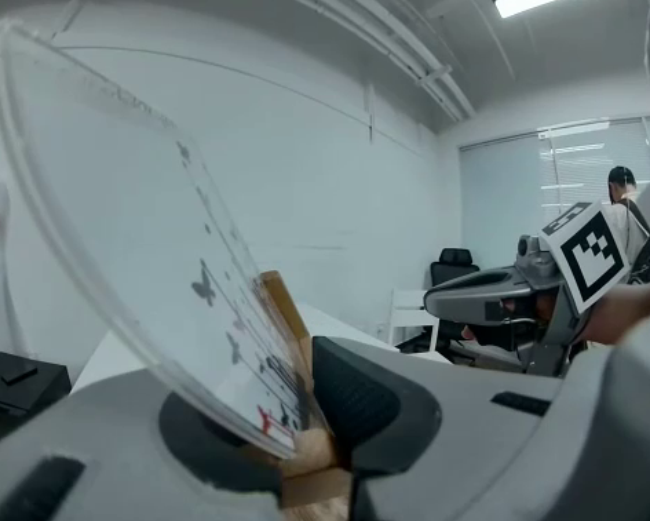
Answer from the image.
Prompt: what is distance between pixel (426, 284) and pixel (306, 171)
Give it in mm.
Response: 1985 mm.

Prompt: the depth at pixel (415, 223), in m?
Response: 2.198 m.

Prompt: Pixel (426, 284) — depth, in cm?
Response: 246.8 cm.

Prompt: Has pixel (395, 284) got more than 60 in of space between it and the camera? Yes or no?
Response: Yes.

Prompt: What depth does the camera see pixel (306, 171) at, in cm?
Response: 132.1 cm.

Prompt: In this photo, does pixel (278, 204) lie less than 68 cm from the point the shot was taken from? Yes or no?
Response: No.

